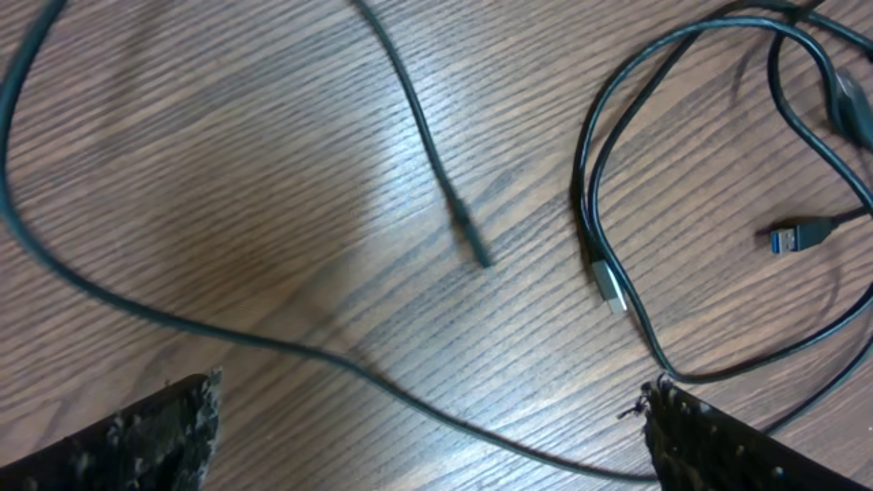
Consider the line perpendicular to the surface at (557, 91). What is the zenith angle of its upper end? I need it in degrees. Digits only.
0

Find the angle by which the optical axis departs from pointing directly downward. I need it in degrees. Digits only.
13

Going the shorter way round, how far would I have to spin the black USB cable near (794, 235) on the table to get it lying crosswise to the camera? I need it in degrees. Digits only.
14

